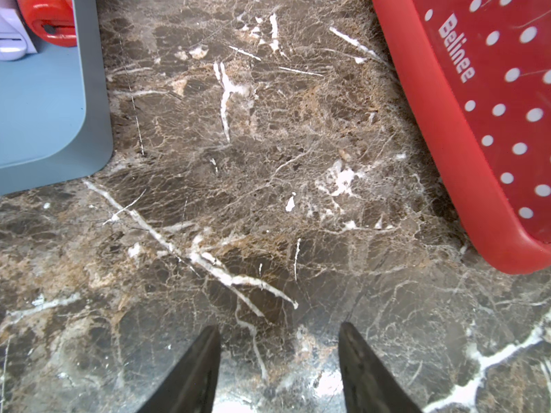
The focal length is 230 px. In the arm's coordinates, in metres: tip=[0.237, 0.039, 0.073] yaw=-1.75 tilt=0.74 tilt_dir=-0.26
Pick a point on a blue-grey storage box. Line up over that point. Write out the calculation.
Blue-grey storage box: pixel (30, 131)
Spot straight below the gripper: (272, 311)
Error right in the image ≈ -0.181 m
Error up in the image ≈ 0.116 m
Image right, in the arm's axes = (cos(yaw), sin(yaw)) = (cos(-1.75), sin(-1.75)) = (-0.178, -0.984)
Image up, in the arm's axes = (-sin(yaw), cos(yaw)) = (0.984, -0.178)
Move = error right × image right + error up × image up = -0.181 × (-0.178, -0.984) + 0.116 × (0.984, -0.178) = (0.146, 0.157) m
Target = tip + move = (0.237, 0.039) + (0.146, 0.157) = (0.383, 0.196) m
Distance to move = √(0.146² + 0.157²) = 0.214 m
Lined up already (within 0.02 m)? 0.214 ≥ 0.02, so no
